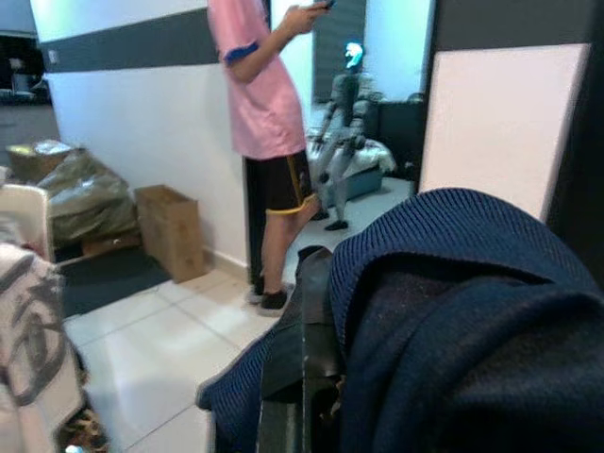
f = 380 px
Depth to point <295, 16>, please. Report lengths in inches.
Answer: Estimated at 44.0 in.
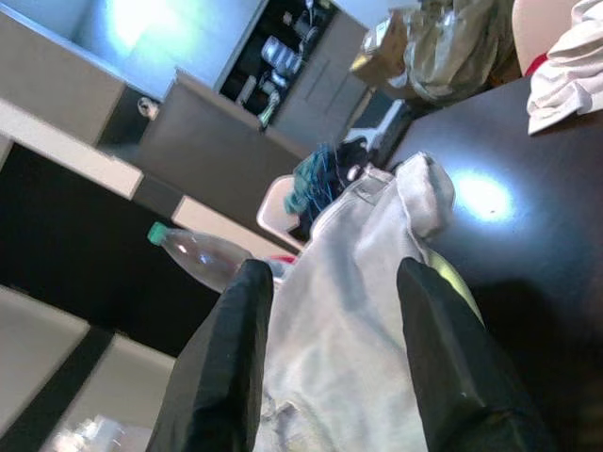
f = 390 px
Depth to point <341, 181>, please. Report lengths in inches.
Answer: Estimated at 44.7 in.
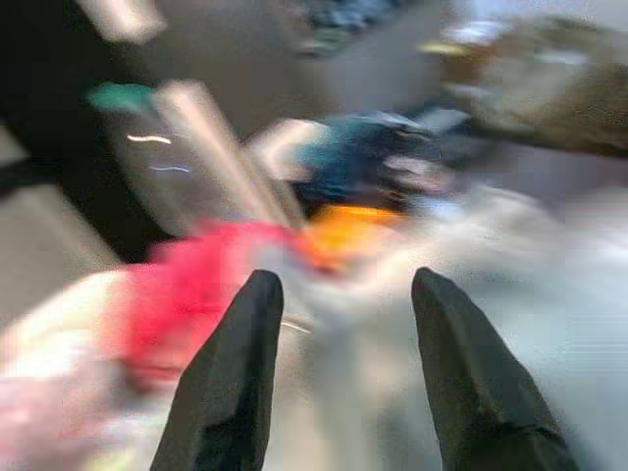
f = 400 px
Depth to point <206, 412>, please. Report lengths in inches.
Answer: Estimated at 2.4 in.
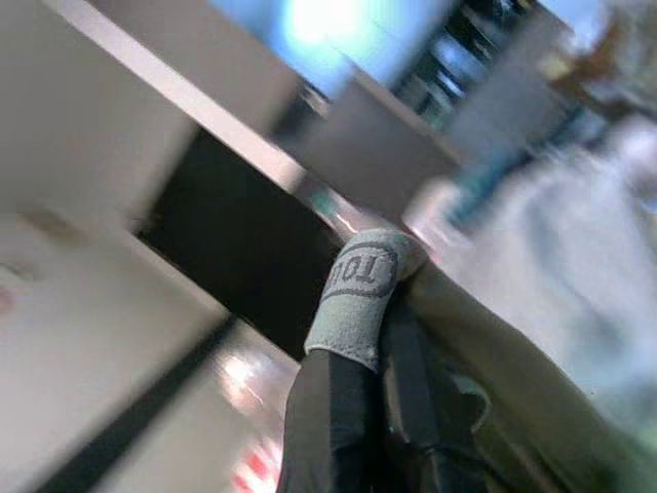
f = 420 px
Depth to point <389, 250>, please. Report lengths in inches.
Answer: Estimated at 3.8 in.
